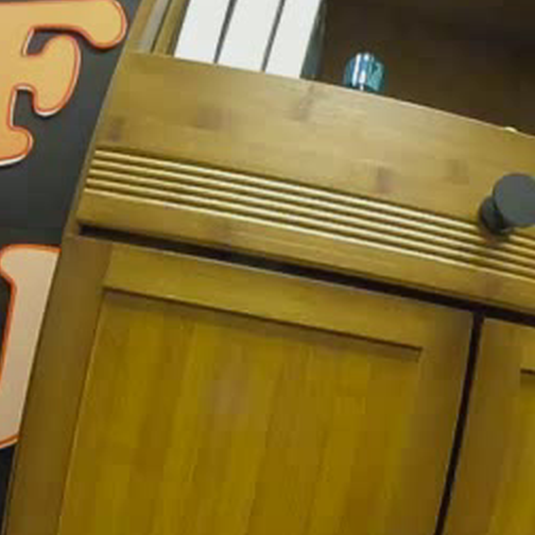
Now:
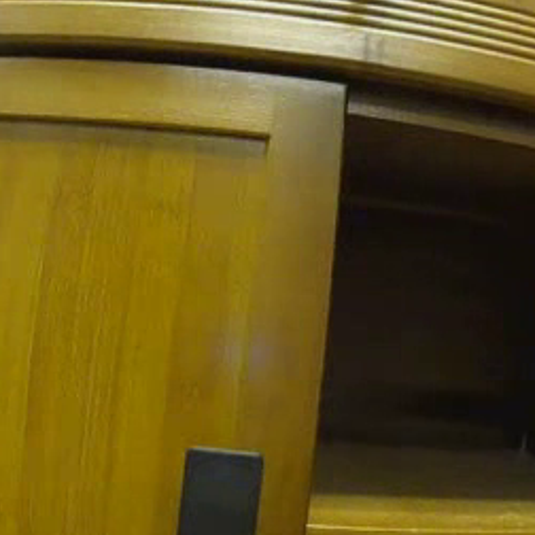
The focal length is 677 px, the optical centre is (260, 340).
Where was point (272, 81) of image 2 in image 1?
[426, 307]
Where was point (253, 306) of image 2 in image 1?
[402, 457]
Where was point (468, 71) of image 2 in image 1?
out of view
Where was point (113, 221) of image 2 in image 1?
[319, 397]
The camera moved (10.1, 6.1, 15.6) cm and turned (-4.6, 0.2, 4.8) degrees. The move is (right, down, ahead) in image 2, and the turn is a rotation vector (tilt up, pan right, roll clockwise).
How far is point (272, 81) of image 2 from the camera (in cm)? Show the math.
In image 1: (426, 307)
Lens distortion: too large to triangulate
Estimated depth ≈ 28.2 cm
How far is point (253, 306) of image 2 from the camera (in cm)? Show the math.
In image 1: (402, 457)
Lens distortion: too large to triangulate
Estimated depth ≈ 28.6 cm
